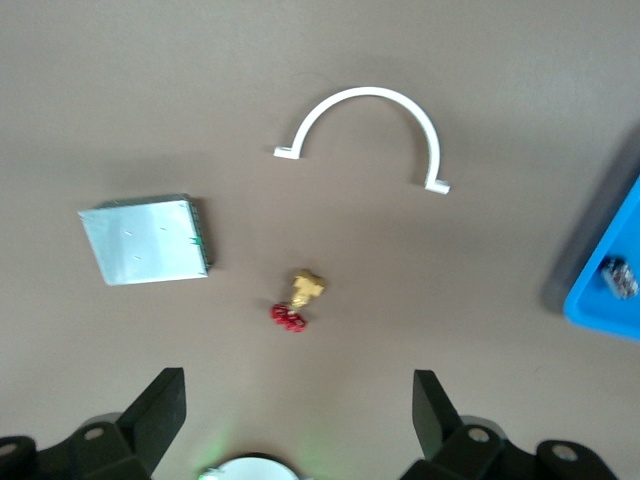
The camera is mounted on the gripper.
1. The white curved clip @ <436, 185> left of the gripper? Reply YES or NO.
NO
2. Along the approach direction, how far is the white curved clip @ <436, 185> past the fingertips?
10.9 inches
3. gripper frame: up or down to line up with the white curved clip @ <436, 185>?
up
